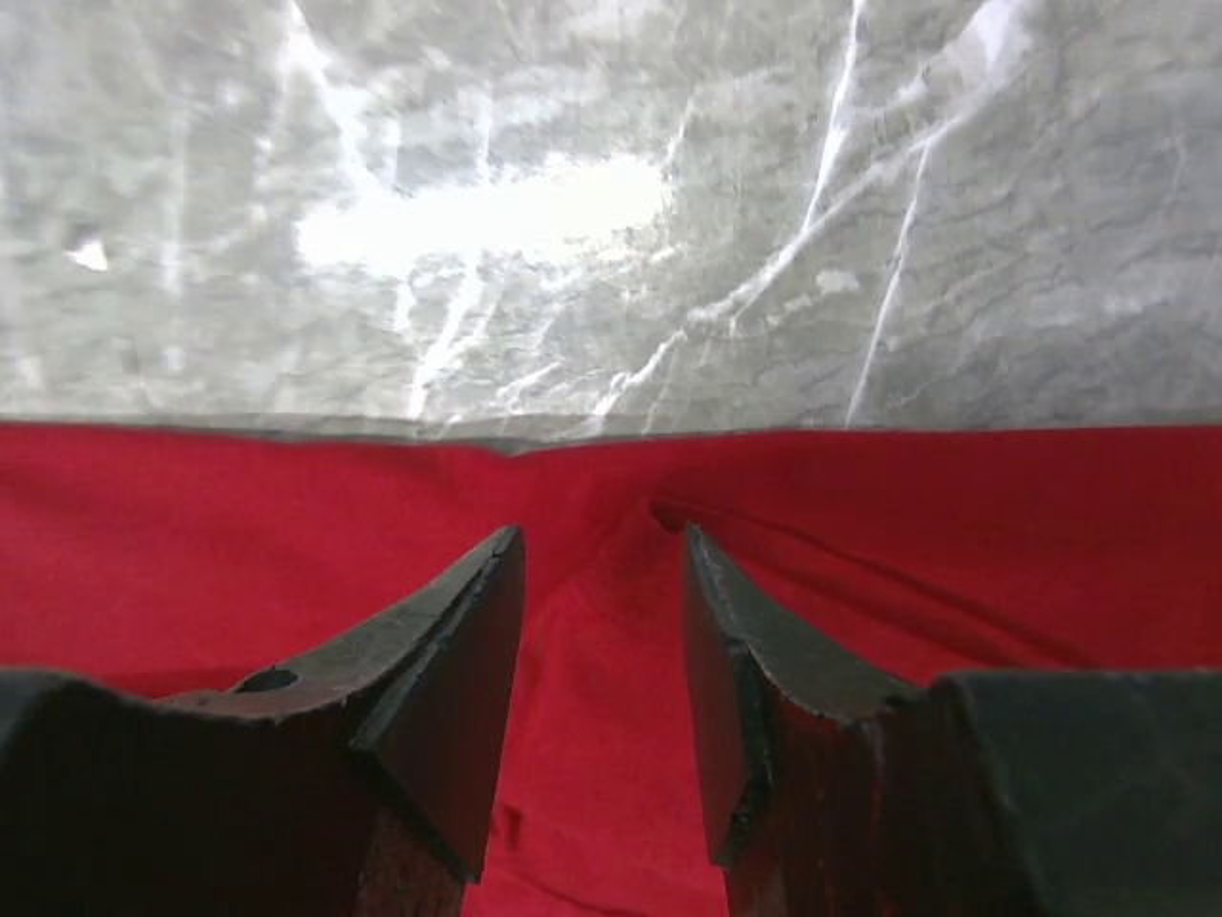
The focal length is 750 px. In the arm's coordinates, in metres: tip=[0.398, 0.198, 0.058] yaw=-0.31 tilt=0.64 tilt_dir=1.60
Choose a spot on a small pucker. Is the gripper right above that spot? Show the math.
Small pucker: at (663, 512)
Going straight down, the gripper lands at: (641, 490)
Error right in the image ≈ 0.005 m
Error up in the image ≈ -0.006 m
Image right, in the arm's axes = (cos(yaw), sin(yaw)) = (cos(-0.31), sin(-0.31)) = (0.952, -0.305)
Image up, in the arm's axes = (-sin(yaw), cos(yaw)) = (0.305, 0.952)
Move = error right × image right + error up × image up = 0.005 × (0.952, -0.305) + (-0.006) × (0.305, 0.952) = (0.003, -0.007) m
Target = tip + move = (0.398, 0.198) + (0.003, -0.007) = (0.401, 0.191) m
Length of the move = √(0.003² + (-0.007)²) = 0.008 m
Lined up (within 0.02 m)? 0.008 < 0.02, so yes
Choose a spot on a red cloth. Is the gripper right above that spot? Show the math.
Red cloth: at (231, 554)
Going straight down, the gripper lands at: (641, 490)
Error right in the image ≈ -0.126 m
Error up in the image ≈ -0.031 m
Image right, in the arm's axes = (cos(yaw), sin(yaw)) = (cos(-0.31), sin(-0.31)) = (0.952, -0.305)
Image up, in the arm's axes = (-sin(yaw), cos(yaw)) = (0.305, 0.952)
Move = error right × image right + error up × image up = -0.126 × (0.952, -0.305) + (-0.031) × (0.305, 0.952) = (-0.129, 0.009) m
Target = tip + move = (0.398, 0.198) + (-0.129, 0.009) = (0.269, 0.207) m
Length of the move = √((-0.129)² + 0.009²) = 0.129 m
Lined up (within 0.02 m)? 0.129 ≥ 0.02, so no
